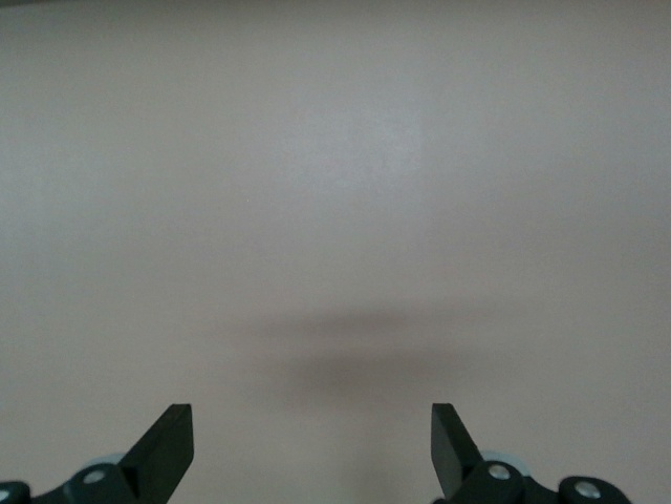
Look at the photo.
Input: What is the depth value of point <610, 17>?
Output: 56 cm
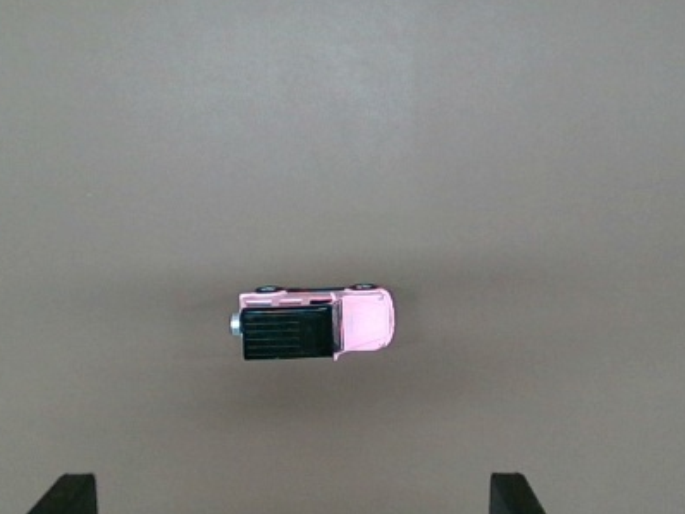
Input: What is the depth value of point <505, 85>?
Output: 54 cm
